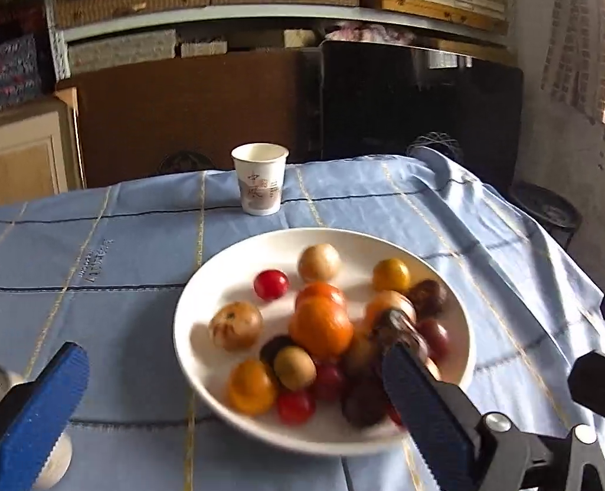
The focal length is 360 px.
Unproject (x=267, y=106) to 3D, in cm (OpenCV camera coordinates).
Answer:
(-11.0, -48.9, 121.3)

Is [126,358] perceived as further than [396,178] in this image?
No

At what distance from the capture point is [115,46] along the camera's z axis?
1007mm

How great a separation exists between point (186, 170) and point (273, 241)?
3.220 ft

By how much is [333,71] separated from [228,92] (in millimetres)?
367

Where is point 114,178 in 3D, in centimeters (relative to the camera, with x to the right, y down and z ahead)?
(-67.4, -24.9, 117.2)

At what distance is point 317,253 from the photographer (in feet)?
1.16

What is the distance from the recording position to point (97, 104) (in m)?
1.05

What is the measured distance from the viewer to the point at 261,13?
106.3cm

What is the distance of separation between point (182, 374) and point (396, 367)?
0.726 feet

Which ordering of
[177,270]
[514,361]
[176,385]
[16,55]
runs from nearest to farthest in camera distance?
[176,385] → [514,361] → [177,270] → [16,55]

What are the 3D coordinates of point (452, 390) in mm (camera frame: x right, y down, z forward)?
(41, 37, 84)

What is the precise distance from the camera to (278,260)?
383 mm

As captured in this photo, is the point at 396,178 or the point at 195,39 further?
the point at 195,39

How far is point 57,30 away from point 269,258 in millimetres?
1197

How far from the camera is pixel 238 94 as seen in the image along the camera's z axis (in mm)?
1170

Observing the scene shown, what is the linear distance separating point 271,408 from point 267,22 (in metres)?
1.33

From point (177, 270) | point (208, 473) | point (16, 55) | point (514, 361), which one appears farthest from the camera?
point (16, 55)

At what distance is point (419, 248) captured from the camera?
17.67 inches

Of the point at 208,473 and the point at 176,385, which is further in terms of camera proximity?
the point at 176,385

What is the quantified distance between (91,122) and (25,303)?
99.9 cm

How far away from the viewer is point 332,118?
1.21 meters

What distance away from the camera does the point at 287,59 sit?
45.22 inches
